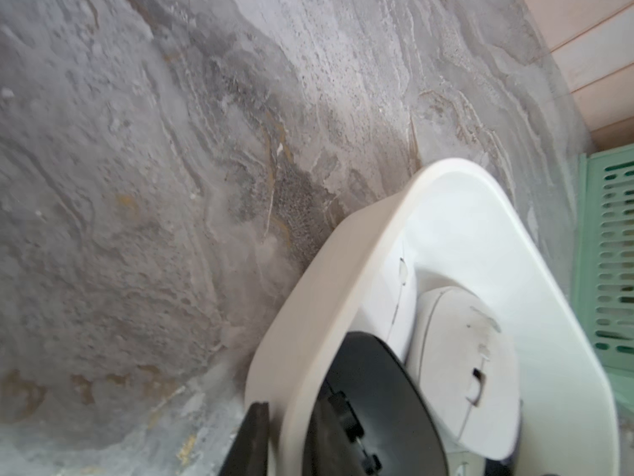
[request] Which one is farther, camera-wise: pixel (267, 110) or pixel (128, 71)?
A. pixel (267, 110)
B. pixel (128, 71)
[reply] A.
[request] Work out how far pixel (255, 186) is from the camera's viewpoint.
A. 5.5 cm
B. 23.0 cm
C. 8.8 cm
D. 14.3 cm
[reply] D.
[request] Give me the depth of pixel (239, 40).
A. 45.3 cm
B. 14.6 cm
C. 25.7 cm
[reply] B.
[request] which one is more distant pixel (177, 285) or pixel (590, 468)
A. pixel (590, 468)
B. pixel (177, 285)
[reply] A.
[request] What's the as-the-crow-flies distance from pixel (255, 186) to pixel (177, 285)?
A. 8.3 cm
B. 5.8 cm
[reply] B.
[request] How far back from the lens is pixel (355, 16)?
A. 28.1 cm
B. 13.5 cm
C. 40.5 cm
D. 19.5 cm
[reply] D.
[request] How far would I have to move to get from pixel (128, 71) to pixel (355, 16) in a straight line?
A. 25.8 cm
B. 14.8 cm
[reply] B.
